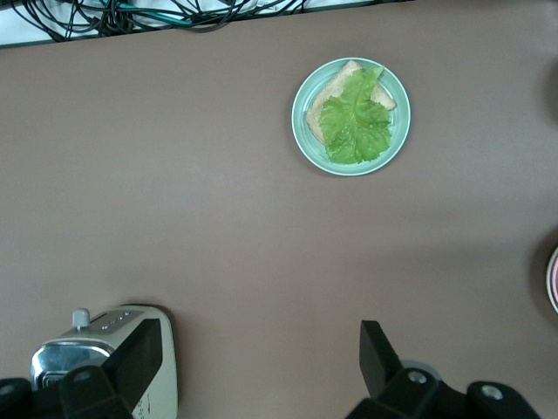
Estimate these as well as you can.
I'd like the distance from the camera to the toaster.
=> 49.1 cm
Please report the left/right offset of the toaster from the gripper.
=> 26.6 cm left
